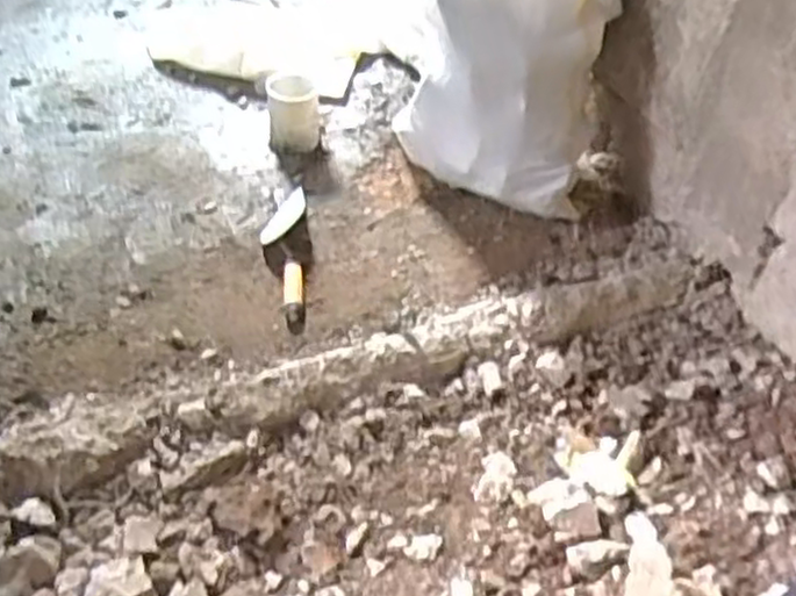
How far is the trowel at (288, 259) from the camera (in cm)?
130.0
